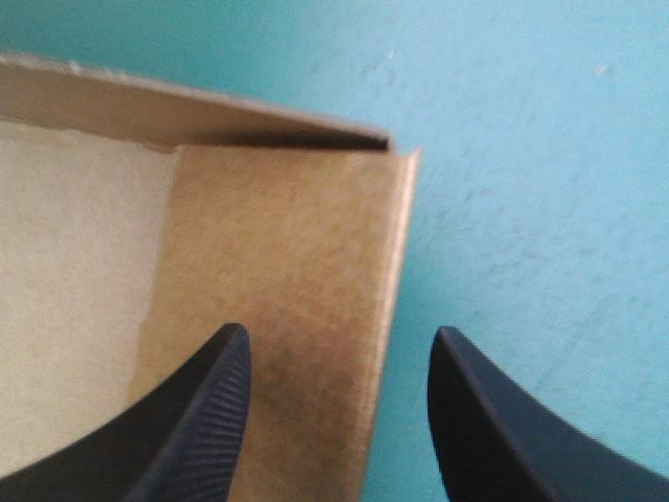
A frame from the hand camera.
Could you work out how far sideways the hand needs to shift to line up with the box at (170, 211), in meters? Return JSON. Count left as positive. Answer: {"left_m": 0.070}
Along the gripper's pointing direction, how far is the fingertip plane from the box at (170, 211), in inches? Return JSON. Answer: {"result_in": 4.0}
